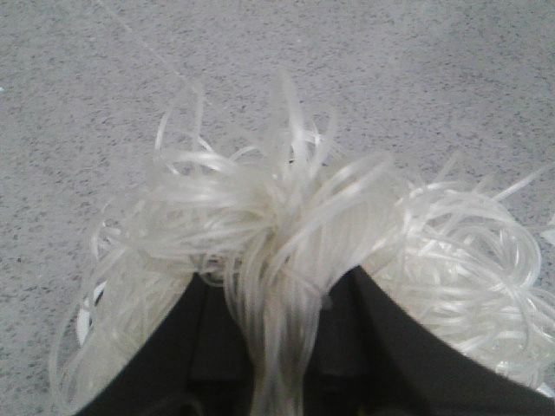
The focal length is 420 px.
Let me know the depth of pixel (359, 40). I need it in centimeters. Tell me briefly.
Looks like 32.9cm.
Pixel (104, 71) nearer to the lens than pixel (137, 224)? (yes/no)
no
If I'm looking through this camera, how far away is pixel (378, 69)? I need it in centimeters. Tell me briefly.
Maybe 31.5cm.
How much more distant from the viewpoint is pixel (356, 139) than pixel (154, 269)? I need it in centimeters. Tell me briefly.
About 15.4cm further away.
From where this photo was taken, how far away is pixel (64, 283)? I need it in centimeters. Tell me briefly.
21.9cm, roughly.
